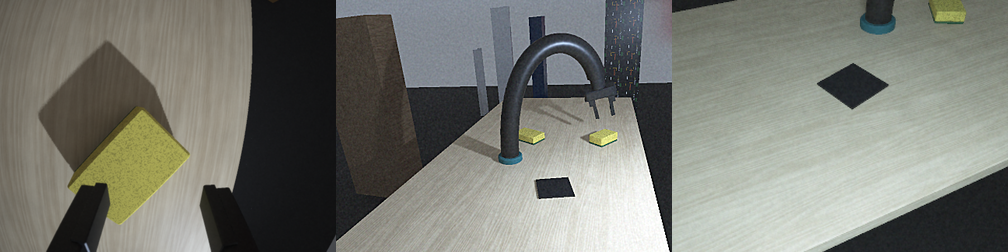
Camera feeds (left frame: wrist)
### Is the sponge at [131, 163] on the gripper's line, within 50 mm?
Yes

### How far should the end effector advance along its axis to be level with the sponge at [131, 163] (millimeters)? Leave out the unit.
60

